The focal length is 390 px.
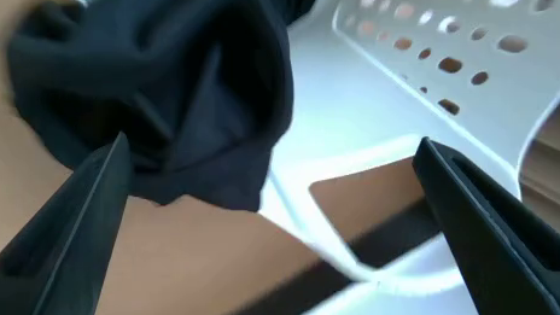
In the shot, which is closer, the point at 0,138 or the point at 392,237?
the point at 0,138

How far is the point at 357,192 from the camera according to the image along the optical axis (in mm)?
733

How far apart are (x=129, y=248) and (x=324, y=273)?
385mm

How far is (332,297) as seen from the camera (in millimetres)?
756

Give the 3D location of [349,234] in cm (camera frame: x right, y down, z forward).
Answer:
(13.7, 15.5, 78.8)

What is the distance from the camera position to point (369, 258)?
776mm

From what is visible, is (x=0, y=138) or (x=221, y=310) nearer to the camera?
(x=0, y=138)

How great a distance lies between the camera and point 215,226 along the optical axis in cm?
68.0

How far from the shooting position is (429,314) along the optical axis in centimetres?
66.3

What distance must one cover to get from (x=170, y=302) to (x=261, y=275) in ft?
0.613

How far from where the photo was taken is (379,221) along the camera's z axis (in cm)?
79.0

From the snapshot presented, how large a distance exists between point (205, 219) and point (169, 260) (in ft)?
0.362

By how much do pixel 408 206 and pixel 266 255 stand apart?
0.297 m

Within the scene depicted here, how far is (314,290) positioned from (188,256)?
0.263 m

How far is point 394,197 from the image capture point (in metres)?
0.766

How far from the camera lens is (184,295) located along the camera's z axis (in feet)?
2.438

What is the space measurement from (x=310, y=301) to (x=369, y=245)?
0.530 feet

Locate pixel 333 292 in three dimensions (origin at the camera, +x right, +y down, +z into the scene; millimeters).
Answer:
(103, 264, 760)

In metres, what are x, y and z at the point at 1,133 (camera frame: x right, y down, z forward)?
(-0.378, -0.033, 0.495)

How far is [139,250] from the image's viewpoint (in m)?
0.659
